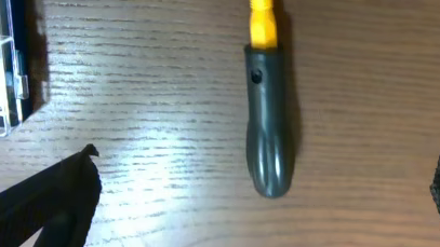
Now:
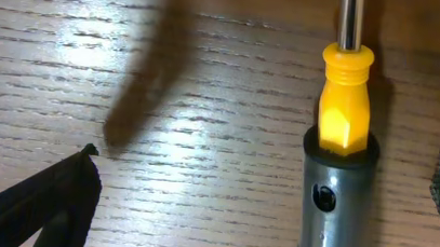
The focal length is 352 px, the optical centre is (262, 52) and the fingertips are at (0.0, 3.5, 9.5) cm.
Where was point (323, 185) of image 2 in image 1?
[255, 69]
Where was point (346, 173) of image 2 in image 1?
[265, 56]
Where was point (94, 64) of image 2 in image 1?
[120, 17]
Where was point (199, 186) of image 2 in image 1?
[186, 96]
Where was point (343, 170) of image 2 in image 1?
[264, 55]
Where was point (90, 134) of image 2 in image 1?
[115, 65]
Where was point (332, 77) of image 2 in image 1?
[253, 5]
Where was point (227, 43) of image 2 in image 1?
out of view
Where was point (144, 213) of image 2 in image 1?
[151, 121]
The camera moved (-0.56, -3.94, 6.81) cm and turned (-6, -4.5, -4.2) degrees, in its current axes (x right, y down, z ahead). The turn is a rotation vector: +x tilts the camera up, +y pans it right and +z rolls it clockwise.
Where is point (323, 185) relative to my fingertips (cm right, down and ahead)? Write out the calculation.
Match in image 1: (255, 69)
Lens distortion: small
With the camera's turn undone = (255, 69) rotated by (6, 4.5, 4.2) degrees = (283, 33)
Disparity in y = 33 - 185 = -152 px
Pixels from centre = 33 - 52 = -19 px
Depth = (focal length × move down - pixels from centre × move ahead) / disparity = (352 × (-3.94) - (-19) × 6.81) / (-152) = (-1386.88 - (-129.39)) / (-152) = -1257.49 / (-152) = 8.3 cm
Right of the camera = (x - centre x) × depth / focal length = (323 - 262) × 8.3 / 352 = 1.4 cm
Down from the camera = (y - centre y) × depth / focal length = (185 - 52) × 8.3 / 352 = 3.1 cm
From the fingertips = (right, down, depth) - fingertips = (1.4, 3.1, 8.3) - (0.0, 3.5, 9.5) = (1.4, -0.4, -1.2) cm
Between the fingers? yes
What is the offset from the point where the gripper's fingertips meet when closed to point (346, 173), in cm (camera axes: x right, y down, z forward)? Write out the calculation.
Match in image 1: (265, 56)
Lens distortion: small
With the camera's turn undone = (265, 56) rotated by (6, 4.5, 4.2) degrees = (294, 20)
Disparity in y = 20 - 173 = -153 px
Pixels from centre = 20 - 52 = -32 px
Depth = (focal length × move down - pixels from centre × move ahead) / disparity = (352 × (-3.94) - (-32) × 6.81) / (-153) = (-1386.88 - (-217.92)) / (-153) = -1168.96 / (-153) = 7.6 cm
Right of the camera = (x - centre x) × depth / focal length = (346 - 262) × 7.6 / 352 = 1.8 cm
Down from the camera = (y - centre y) × depth / focal length = (173 - 52) × 7.6 / 352 = 2.6 cm
From the fingertips = (right, down, depth) - fingertips = (1.8, 2.6, 7.6) - (0.0, 3.5, 9.5) = (1.8, -0.9, -1.9) cm
Between the fingers? maybe
